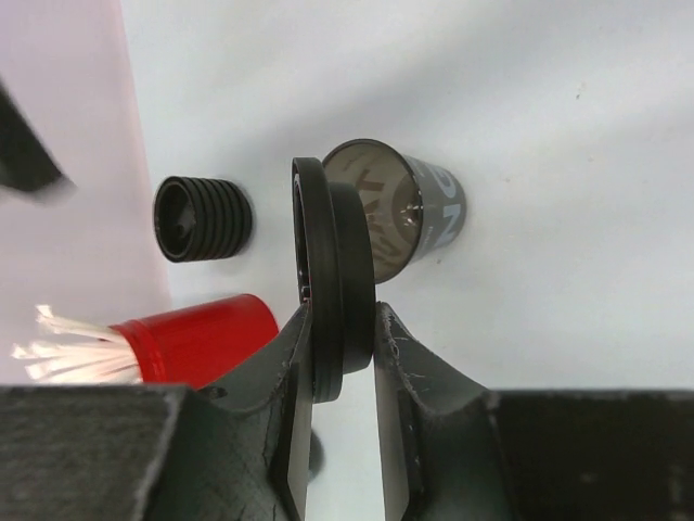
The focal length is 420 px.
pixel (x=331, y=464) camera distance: 17 in
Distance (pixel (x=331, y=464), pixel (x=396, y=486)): 15 in
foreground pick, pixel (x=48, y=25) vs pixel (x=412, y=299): pixel (x=412, y=299)
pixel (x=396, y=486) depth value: 4 in
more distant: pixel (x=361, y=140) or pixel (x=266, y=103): pixel (x=266, y=103)
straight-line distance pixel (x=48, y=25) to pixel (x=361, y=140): 23 in
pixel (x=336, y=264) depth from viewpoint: 5 in
